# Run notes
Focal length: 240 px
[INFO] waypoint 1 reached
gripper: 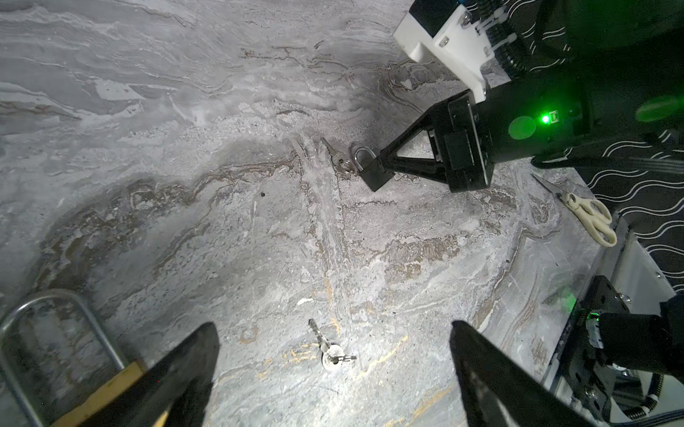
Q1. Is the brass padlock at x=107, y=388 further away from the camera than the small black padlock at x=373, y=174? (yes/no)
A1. No

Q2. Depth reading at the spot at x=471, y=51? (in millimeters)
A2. 198 millimeters or so.

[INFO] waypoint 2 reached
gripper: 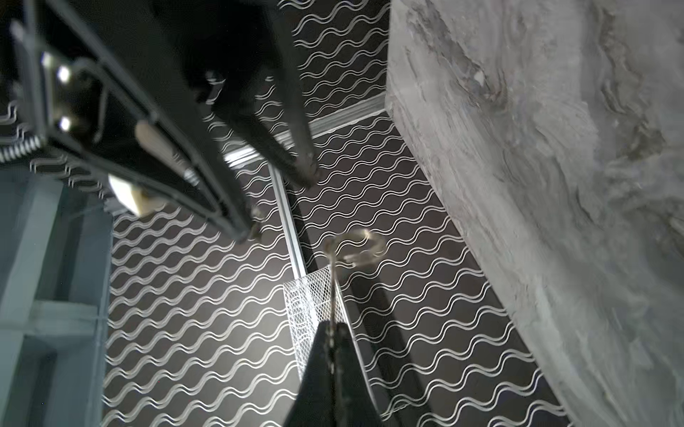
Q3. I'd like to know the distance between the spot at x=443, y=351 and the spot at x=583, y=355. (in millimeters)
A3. It's about 235 millimeters.

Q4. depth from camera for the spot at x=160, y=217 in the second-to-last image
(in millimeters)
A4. 199 millimeters, roughly.

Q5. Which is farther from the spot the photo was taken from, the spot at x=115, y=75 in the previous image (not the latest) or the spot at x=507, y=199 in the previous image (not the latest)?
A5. The spot at x=507, y=199 in the previous image (not the latest), I'd say.

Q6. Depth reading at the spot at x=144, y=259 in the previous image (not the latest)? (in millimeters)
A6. 186 millimeters.

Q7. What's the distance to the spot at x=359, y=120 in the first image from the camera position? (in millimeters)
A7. Roughly 315 millimeters.

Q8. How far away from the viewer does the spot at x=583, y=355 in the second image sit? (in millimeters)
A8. The camera is 335 millimeters from the spot at x=583, y=355 in the second image.

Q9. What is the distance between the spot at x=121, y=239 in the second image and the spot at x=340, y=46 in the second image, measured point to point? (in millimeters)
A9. Looks like 839 millimeters.

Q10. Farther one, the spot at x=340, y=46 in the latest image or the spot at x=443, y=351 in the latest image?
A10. The spot at x=340, y=46 in the latest image is further.

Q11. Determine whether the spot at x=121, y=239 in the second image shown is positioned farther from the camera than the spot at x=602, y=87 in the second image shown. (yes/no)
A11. Yes

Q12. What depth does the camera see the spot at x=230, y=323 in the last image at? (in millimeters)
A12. Depth: 593 millimeters.

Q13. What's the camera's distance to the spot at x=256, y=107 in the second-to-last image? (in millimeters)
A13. About 265 millimeters.

